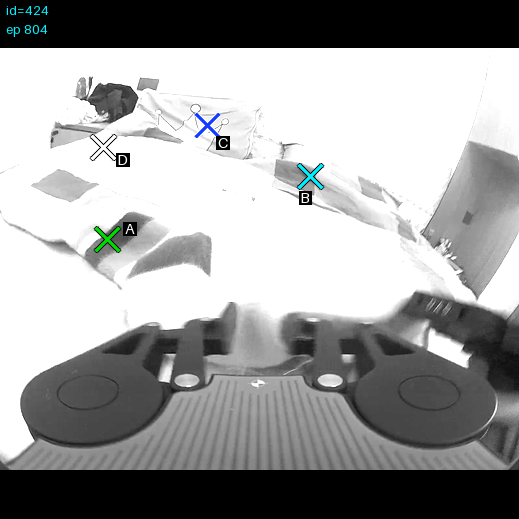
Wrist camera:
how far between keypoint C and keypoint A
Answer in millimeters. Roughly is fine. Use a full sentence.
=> The real-world distance between keypoint C and keypoint A is approximately 872 mm.
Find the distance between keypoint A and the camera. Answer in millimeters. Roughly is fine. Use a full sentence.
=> From the viewpoint of this photo, keypoint A is 300 mm away.
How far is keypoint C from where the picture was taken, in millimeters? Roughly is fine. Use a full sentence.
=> From the look of it, keypoint C is 970 mm from the camera.
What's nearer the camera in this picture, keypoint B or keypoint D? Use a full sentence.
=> In the comparison between keypoint B and keypoint D, the closer to the camera is keypoint D.
